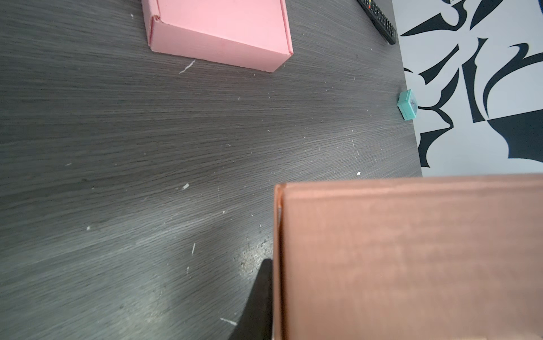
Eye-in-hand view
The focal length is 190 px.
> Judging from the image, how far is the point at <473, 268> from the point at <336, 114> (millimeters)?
333 mm
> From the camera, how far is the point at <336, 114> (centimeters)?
35.7 cm
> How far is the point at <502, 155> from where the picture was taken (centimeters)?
52.5 cm
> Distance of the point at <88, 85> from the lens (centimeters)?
15.2 cm
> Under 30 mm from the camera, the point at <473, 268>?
no
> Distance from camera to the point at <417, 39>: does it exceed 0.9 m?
no
